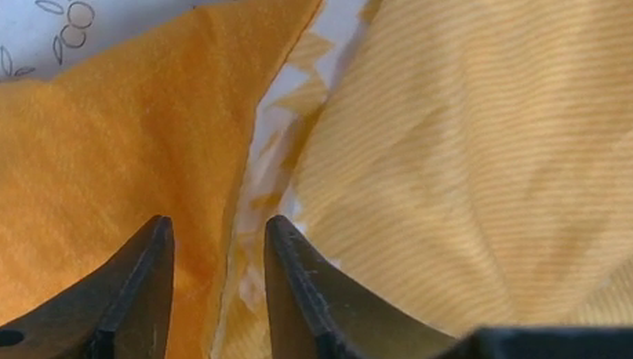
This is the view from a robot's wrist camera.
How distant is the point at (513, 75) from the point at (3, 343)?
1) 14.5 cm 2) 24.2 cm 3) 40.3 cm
1
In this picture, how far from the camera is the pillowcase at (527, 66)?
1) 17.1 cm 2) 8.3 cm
1
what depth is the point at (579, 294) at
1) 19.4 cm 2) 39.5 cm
1
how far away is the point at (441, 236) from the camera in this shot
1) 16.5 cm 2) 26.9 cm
1
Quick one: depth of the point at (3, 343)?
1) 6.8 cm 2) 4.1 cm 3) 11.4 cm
1
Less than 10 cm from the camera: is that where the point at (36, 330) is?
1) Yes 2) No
1
